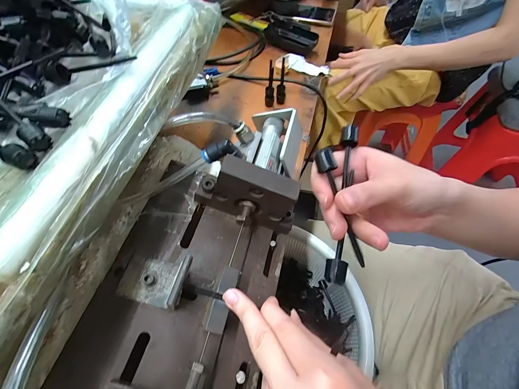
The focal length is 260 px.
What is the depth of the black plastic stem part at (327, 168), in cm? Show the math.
Edges: (323, 148), (361, 267)
Actual size ~ 9.0 cm
Size in the image = sqrt((361 - 323)**2 + (267 - 148)**2) = 125 px
Depth = focal length * actual size / size in the image = 260 * 9.0 / 125 = 18.7 cm
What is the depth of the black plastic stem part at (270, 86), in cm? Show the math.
Edges: (270, 59), (270, 107)
Actual size ~ 7.5 cm
Size in the image = 107 - 59 = 48 px
Depth = focal length * actual size / size in the image = 260 * 7.5 / 48 = 40.6 cm
